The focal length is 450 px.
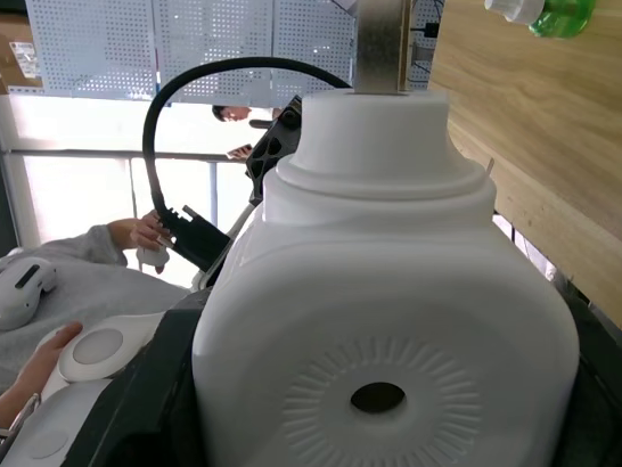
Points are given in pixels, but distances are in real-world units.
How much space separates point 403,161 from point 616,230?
1.067ft

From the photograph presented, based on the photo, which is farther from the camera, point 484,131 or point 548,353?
point 484,131

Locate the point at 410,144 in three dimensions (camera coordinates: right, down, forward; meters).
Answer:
(0.014, -0.012, 0.062)

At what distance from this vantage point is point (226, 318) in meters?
0.061

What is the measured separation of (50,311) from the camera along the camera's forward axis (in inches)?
32.78

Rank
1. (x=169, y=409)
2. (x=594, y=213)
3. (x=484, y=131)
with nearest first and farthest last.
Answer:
1. (x=169, y=409)
2. (x=594, y=213)
3. (x=484, y=131)

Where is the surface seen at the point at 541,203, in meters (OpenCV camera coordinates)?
(0.211, -0.027, 0.396)

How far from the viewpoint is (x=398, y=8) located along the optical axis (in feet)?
0.204

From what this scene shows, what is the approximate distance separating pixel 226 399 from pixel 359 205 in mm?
34

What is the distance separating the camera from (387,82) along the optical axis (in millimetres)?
66

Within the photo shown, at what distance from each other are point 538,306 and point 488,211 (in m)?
0.016

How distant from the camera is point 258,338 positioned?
0.200ft

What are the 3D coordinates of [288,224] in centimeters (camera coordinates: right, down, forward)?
(-0.3, -0.1, 6.8)

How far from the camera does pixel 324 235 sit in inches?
2.49

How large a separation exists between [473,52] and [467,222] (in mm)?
569

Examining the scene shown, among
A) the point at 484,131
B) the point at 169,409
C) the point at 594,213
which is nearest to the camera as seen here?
the point at 169,409

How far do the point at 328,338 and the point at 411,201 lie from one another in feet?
0.074

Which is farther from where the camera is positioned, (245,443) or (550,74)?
(550,74)

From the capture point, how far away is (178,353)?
0.068 meters

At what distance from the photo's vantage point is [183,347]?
7.0cm

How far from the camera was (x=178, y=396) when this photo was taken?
6.1cm

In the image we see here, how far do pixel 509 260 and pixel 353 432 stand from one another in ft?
0.116

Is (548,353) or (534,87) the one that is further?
(534,87)
